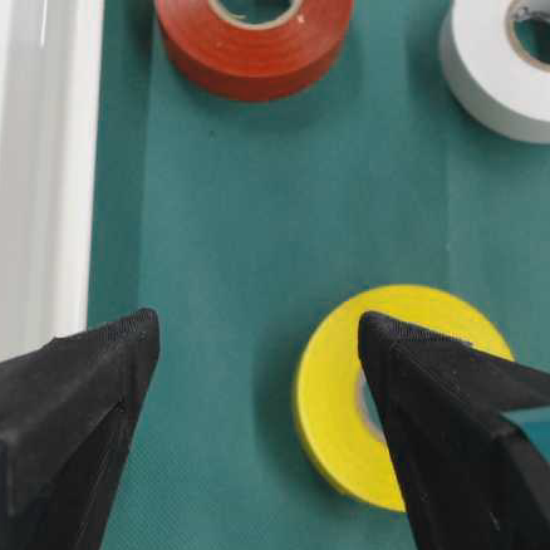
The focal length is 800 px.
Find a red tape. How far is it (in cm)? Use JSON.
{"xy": [250, 63], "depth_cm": 28.7}
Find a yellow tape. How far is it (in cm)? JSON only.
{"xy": [342, 445], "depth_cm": 25.5}
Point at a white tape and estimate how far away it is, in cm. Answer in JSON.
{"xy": [531, 101], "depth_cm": 28.5}
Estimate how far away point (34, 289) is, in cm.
28.0
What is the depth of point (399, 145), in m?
0.301
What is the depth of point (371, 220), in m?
0.293
